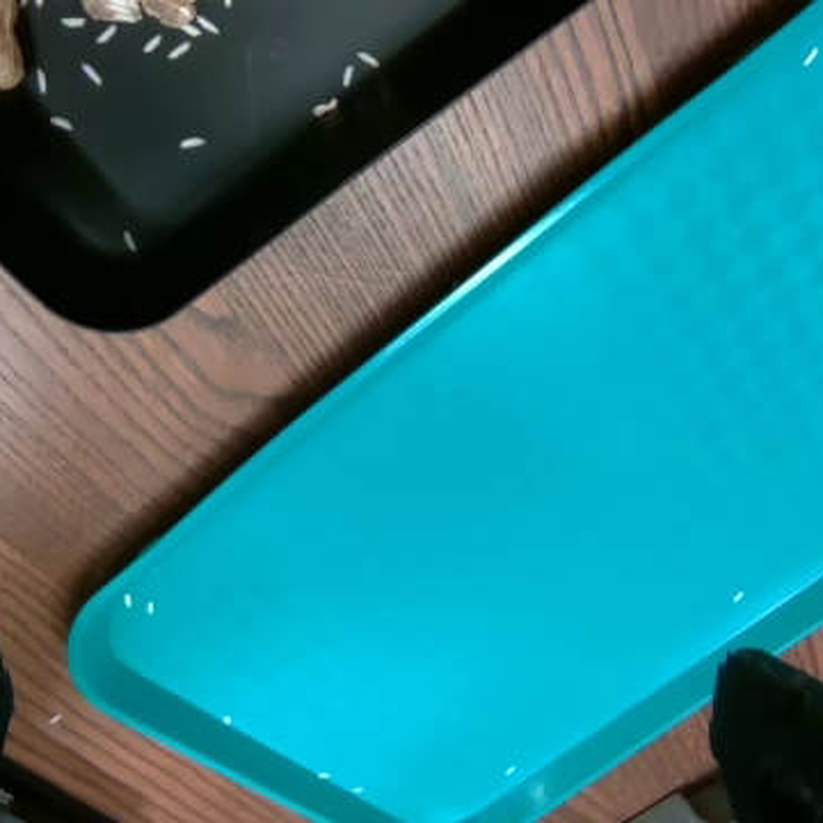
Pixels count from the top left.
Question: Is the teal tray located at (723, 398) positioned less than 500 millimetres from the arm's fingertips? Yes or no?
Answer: Yes

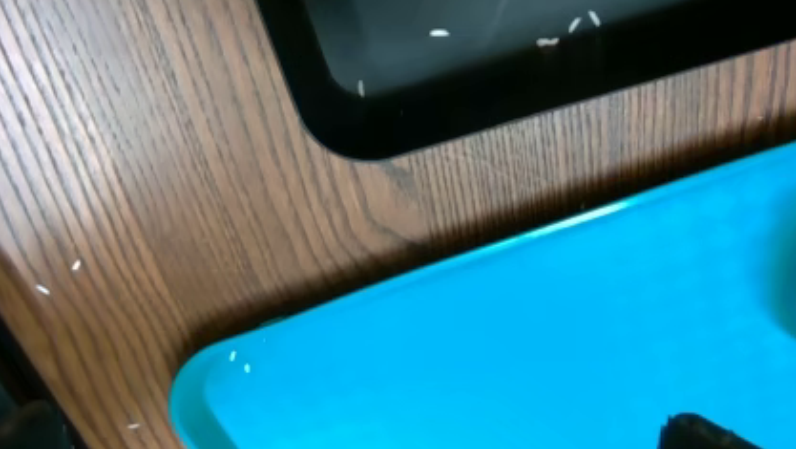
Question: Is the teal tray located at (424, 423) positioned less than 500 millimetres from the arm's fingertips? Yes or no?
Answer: Yes

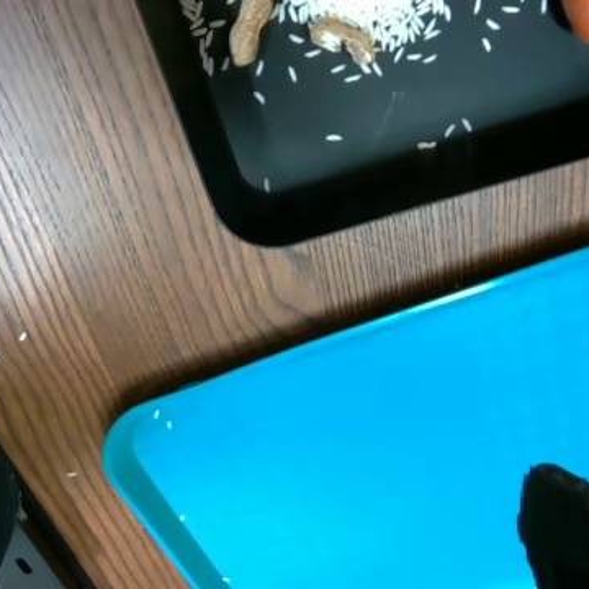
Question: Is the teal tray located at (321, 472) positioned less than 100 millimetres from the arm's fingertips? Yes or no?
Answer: No

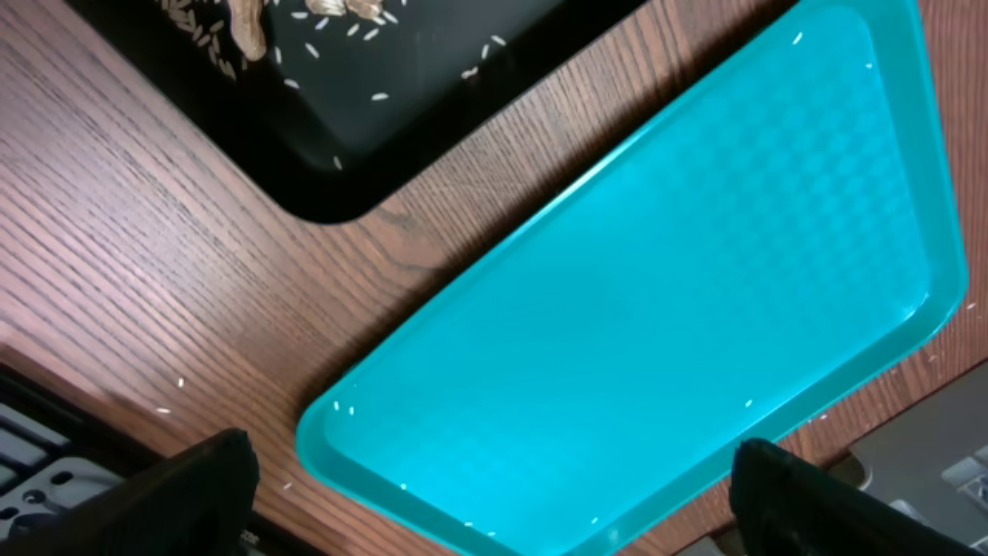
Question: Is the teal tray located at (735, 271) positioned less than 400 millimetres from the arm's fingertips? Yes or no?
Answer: Yes

